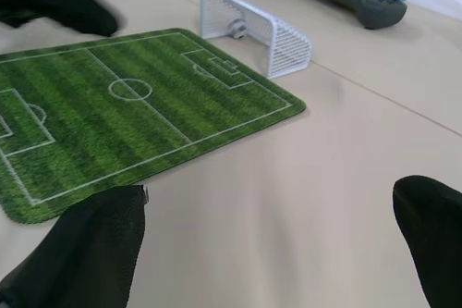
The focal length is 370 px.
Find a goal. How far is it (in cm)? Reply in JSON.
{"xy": [261, 38], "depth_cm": 40.2}
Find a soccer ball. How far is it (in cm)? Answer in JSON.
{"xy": [237, 29], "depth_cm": 40.9}
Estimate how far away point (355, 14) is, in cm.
55.3
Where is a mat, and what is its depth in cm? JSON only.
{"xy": [106, 110], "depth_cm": 26.5}
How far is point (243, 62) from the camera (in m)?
0.365
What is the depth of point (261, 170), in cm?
24.4
